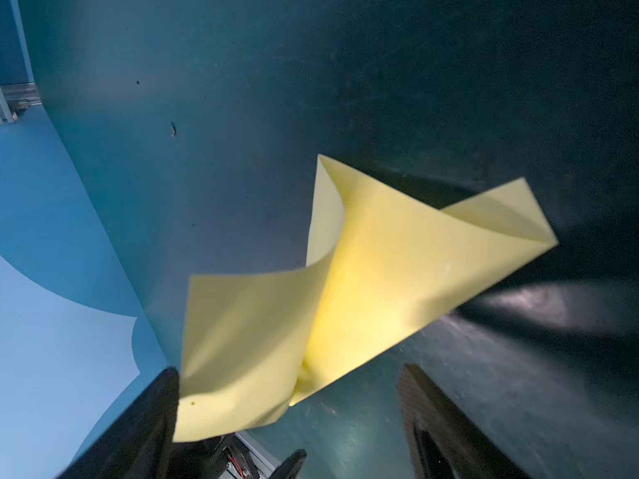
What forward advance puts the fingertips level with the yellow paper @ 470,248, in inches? 0.3
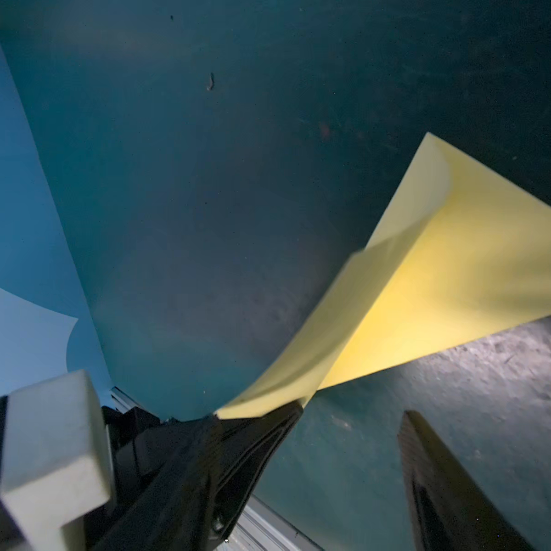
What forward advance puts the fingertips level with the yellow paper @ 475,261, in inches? 1.6
